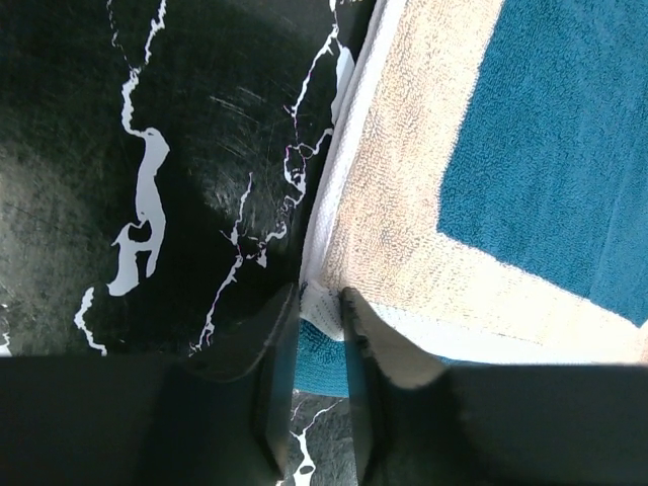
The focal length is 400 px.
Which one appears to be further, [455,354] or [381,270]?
[455,354]

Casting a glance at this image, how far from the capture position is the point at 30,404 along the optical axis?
31 millimetres

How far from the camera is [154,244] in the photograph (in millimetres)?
124

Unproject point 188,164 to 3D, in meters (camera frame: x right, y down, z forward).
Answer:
(-0.043, -0.026, 0.124)

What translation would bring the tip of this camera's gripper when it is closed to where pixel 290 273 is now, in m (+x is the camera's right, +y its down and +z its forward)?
(-0.012, -0.009, 0.002)

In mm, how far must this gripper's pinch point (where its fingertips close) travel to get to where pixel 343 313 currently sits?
23

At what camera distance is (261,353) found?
0.082m

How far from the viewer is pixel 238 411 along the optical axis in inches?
1.93

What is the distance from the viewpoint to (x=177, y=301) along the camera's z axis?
0.433 ft

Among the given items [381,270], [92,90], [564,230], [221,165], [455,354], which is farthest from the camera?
[564,230]

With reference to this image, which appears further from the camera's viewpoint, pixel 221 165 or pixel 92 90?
pixel 221 165

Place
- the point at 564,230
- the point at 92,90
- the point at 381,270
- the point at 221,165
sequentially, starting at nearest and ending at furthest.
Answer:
the point at 92,90, the point at 221,165, the point at 381,270, the point at 564,230

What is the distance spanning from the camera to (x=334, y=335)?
0.516 feet

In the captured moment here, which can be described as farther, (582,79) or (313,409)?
(582,79)

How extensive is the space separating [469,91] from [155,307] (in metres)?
0.149

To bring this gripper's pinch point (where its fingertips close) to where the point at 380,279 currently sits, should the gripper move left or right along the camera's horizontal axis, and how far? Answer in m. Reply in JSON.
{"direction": "right", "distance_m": 0.024}

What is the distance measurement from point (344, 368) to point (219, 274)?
6.9 cm

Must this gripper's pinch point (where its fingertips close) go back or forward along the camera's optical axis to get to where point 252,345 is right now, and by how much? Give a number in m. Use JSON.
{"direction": "back", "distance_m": 0.062}

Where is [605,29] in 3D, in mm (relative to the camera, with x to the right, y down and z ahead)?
(142, -110, 198)

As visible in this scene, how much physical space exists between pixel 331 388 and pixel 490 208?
11.0 centimetres

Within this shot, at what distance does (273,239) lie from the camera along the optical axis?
14.4 cm

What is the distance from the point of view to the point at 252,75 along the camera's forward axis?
0.127 meters

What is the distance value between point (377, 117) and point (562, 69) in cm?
11.2

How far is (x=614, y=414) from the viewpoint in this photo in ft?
0.102

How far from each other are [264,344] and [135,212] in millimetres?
64

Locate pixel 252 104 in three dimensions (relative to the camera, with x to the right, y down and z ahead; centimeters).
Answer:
(-2.4, -4.7, 12.9)

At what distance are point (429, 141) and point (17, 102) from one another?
135mm
